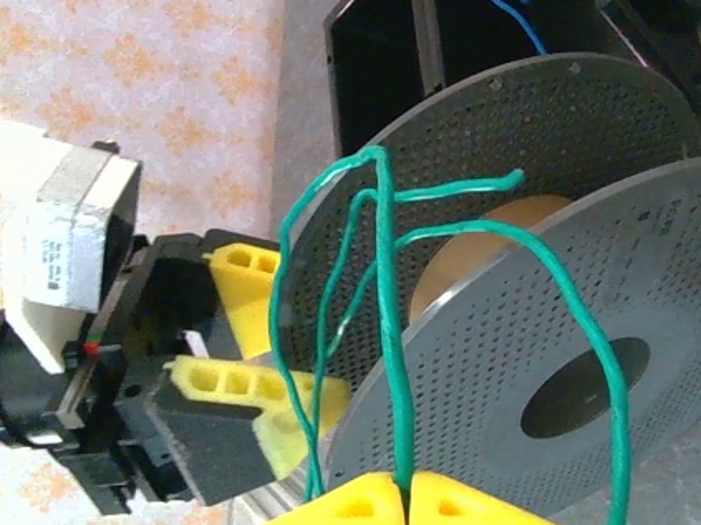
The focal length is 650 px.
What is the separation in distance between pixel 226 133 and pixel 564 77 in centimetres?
67.9

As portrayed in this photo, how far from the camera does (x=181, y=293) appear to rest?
0.291 meters

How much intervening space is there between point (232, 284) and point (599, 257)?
0.540 feet

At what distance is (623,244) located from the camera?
166mm

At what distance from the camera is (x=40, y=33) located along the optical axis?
731mm

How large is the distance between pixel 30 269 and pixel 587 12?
1.020 ft

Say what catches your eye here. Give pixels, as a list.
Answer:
- green cable (391,368)

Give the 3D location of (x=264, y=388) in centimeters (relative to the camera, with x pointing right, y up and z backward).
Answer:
(-3.0, -4.5, -23.4)

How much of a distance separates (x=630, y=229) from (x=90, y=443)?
7.77 inches

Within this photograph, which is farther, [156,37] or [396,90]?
[156,37]

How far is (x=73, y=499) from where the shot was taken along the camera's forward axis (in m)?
0.797

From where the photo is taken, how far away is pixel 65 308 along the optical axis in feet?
0.799

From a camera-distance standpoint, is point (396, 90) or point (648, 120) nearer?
point (648, 120)

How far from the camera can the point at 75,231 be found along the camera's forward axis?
0.207m

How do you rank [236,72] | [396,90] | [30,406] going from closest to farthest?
[30,406] < [396,90] < [236,72]

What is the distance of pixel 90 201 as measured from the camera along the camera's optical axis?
206mm

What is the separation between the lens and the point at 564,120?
0.682 feet

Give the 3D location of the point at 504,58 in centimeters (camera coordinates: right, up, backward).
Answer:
(9.1, 12.0, -37.4)
